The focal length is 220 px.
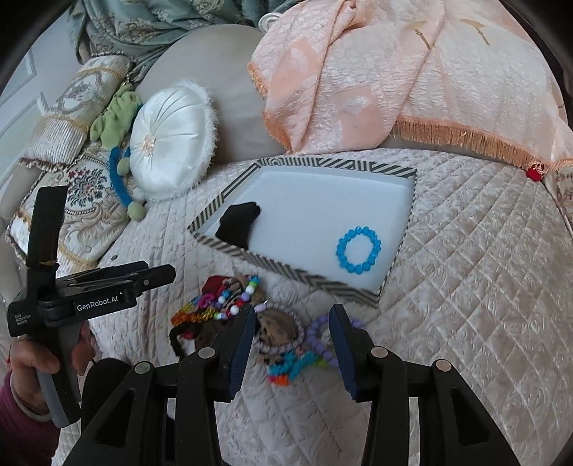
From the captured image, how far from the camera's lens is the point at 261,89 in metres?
0.437

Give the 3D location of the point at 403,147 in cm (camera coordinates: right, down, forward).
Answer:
(25.1, -23.4, 39.4)

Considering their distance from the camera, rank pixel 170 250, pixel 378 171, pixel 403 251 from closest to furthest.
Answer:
pixel 403 251, pixel 378 171, pixel 170 250

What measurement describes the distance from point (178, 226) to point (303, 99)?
15.73 inches

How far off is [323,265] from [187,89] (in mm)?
621

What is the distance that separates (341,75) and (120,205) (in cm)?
75.8

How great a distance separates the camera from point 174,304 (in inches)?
11.74

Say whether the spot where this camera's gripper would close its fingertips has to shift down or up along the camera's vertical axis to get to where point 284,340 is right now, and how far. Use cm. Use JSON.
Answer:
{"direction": "down", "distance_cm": 4.5}

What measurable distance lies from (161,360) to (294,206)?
31.4 centimetres

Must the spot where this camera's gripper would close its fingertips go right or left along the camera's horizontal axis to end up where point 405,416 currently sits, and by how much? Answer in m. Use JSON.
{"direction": "right", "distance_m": 0.033}

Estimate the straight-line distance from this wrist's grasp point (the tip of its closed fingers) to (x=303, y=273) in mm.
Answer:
102

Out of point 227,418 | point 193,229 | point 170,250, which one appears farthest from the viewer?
point 170,250

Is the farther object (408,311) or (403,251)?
(403,251)

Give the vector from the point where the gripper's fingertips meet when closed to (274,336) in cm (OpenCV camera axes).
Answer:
(-1.4, 4.3, 7.5)

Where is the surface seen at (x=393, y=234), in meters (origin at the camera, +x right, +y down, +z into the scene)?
(0.134, -0.025, 0.259)

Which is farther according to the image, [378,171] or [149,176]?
[149,176]

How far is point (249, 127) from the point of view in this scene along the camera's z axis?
54.7 centimetres

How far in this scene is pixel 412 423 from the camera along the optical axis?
4.84 inches

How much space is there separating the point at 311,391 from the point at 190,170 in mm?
568

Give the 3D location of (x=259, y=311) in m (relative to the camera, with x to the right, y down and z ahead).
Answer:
(-0.029, 0.058, 0.219)

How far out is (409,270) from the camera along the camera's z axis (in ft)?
0.741

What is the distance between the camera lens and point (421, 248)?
0.238 m

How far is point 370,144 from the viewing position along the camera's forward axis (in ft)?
1.358

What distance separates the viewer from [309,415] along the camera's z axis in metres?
0.158

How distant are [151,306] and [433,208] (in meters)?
0.472

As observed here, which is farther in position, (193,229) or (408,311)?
(193,229)

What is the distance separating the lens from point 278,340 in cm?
20.1
